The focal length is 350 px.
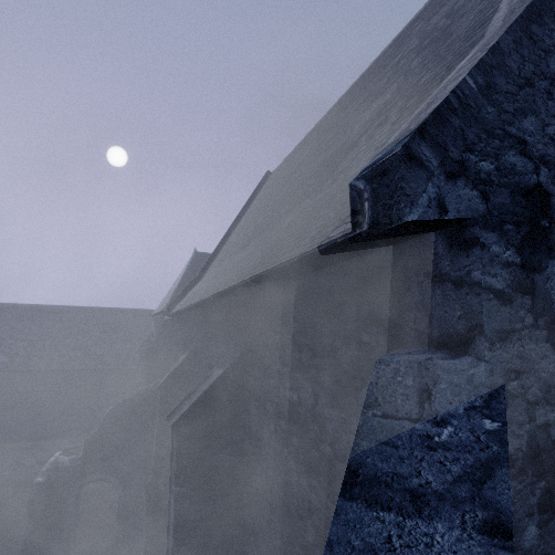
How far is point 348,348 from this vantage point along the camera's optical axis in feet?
10.6

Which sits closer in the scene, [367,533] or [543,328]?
[367,533]

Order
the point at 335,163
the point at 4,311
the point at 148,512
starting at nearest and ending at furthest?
the point at 335,163, the point at 148,512, the point at 4,311

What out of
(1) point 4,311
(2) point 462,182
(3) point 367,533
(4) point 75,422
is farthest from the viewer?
(1) point 4,311

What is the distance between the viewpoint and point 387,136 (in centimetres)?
447

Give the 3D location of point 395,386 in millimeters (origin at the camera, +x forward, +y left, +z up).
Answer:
(2038, -677, -635)

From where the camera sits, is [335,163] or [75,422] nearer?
[335,163]

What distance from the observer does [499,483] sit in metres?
1.46

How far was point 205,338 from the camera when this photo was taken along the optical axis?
29.4ft

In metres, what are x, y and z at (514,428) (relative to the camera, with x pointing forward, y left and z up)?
(2.03, -1.36, -0.87)

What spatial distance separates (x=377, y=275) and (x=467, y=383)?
3.97 ft

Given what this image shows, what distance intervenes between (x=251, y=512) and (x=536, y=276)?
4.95 m

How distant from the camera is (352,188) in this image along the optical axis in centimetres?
237

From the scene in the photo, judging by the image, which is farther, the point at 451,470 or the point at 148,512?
the point at 148,512

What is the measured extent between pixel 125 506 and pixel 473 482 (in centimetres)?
1345

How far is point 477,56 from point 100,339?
38668 mm

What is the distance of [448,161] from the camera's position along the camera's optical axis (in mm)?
2124

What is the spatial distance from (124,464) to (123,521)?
1.74 meters

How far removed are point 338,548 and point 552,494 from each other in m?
1.51

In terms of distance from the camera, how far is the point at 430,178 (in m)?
2.05

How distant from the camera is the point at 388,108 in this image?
525cm

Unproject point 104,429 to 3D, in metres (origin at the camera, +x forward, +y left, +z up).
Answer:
(11.58, 5.91, -5.20)

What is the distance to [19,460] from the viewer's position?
16.3m
